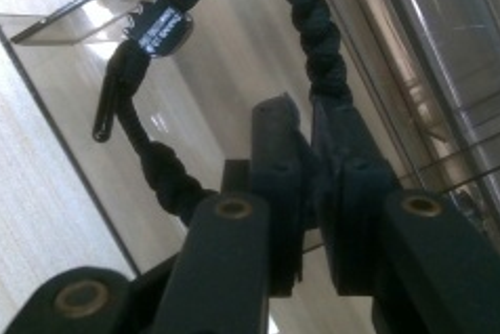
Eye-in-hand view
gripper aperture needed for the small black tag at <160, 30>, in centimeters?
1.1cm

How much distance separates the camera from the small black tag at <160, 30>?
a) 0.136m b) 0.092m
b

